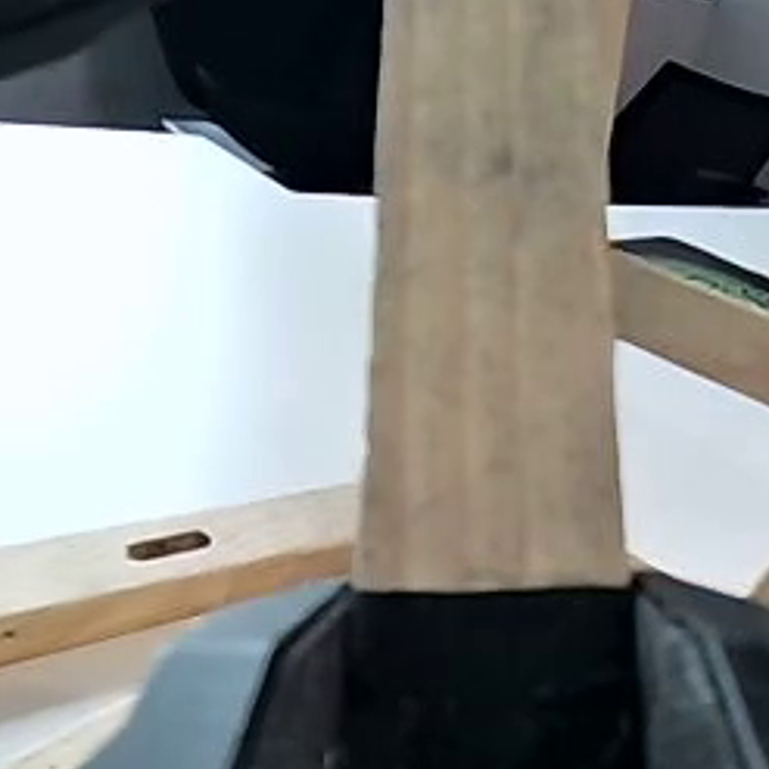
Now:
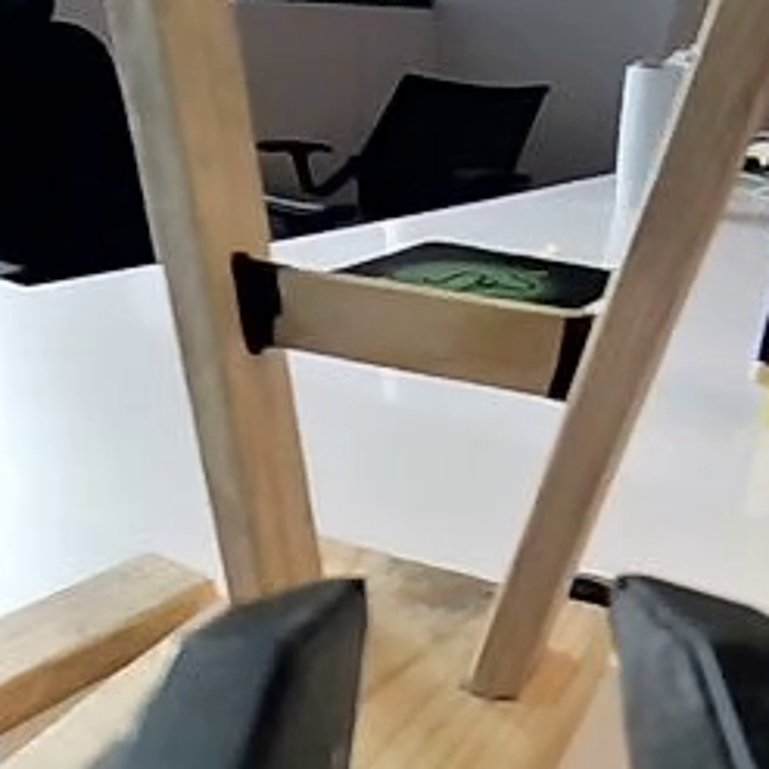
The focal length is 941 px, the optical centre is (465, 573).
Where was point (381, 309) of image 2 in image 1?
[688, 308]
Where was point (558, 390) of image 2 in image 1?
out of view
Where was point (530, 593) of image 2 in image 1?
hidden
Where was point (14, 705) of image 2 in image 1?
[259, 581]
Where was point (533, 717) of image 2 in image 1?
hidden
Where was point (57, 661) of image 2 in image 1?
[302, 553]
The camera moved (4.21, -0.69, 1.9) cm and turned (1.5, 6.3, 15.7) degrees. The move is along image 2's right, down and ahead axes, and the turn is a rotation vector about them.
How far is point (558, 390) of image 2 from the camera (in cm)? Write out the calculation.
Same point in image 1: out of view, so can't triangulate
Depth ~ 27.4 cm
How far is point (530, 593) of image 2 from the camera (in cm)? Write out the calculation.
Same point in image 1: hidden, so can't triangulate
Depth ~ 28.5 cm
